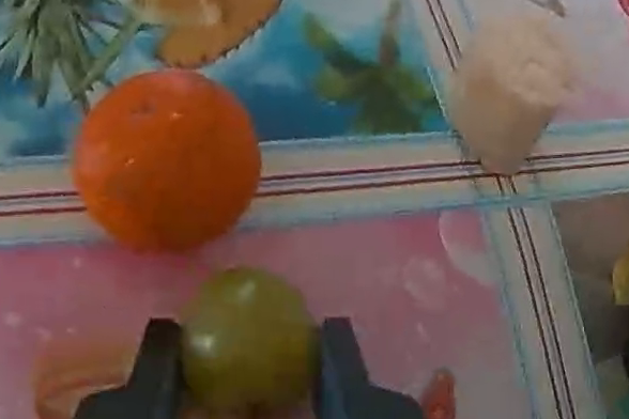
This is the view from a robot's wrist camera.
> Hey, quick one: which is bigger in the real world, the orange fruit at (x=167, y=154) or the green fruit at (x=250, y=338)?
The orange fruit.
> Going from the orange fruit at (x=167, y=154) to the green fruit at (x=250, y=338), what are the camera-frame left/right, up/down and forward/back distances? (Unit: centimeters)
1.5 cm right / 3.1 cm down / 0.9 cm back.
